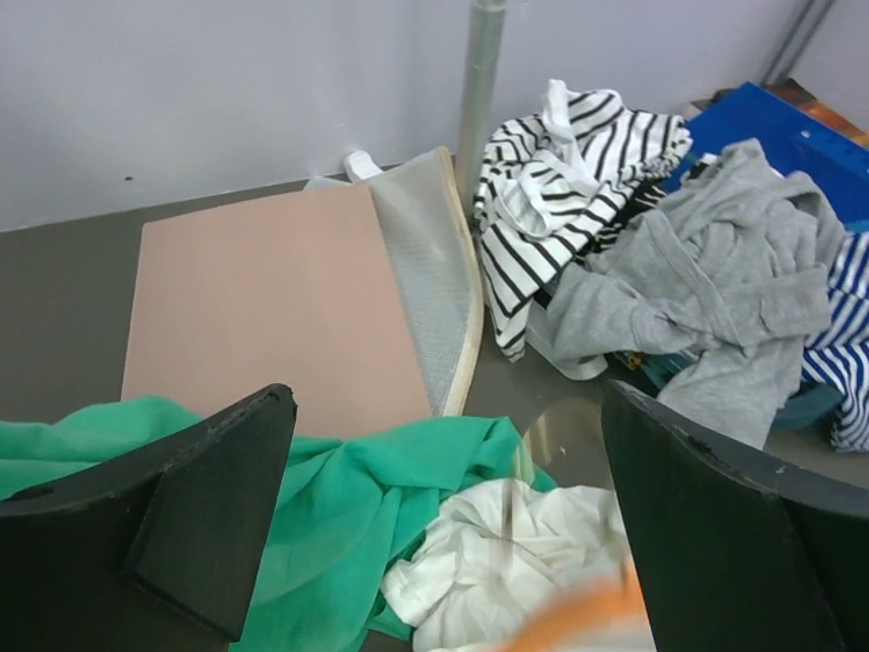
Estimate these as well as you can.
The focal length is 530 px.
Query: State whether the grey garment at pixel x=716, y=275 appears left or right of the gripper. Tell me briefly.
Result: Should be right.
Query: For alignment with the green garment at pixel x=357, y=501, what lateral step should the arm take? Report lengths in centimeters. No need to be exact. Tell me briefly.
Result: About 5cm left, I think.
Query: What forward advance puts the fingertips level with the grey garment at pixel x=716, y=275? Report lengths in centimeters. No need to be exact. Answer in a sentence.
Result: It's 20cm.
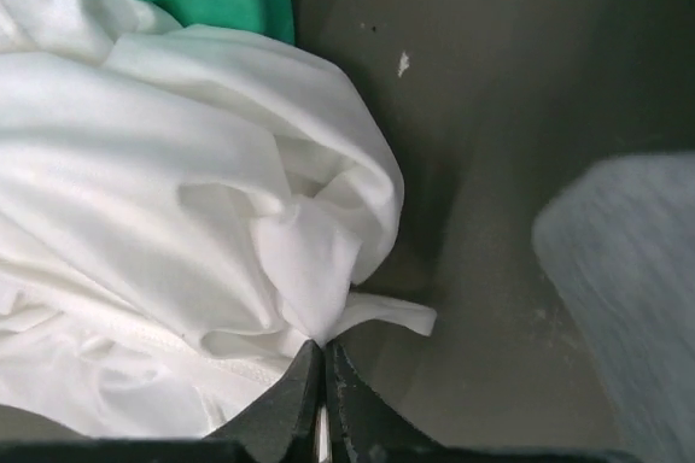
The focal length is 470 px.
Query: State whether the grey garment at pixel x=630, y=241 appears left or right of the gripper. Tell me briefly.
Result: Should be right.
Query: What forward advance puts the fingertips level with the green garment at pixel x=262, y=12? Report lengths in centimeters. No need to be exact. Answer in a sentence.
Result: It's 6cm.
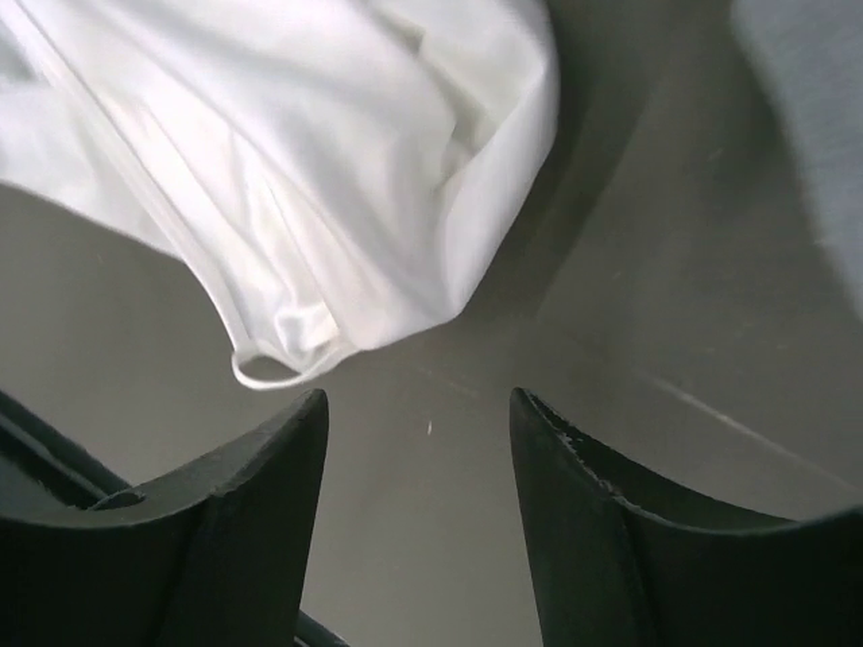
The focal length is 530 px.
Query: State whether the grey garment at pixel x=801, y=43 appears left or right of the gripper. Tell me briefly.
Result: Should be right.
